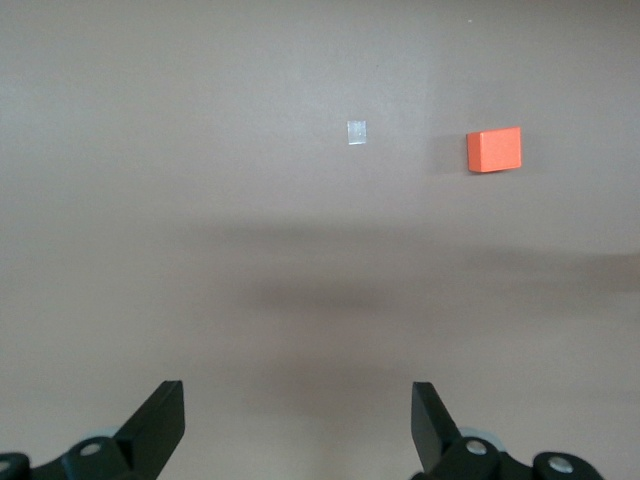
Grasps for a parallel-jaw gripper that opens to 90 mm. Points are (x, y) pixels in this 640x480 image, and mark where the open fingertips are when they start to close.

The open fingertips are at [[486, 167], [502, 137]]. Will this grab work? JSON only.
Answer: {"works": false, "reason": "too_narrow"}

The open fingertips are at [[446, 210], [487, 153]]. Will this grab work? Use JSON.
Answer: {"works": false, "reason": "finger_hits_object"}

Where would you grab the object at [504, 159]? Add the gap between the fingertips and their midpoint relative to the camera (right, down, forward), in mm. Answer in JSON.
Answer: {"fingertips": [[472, 180], [510, 119]], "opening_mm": 89, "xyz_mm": [219, -122, 503]}

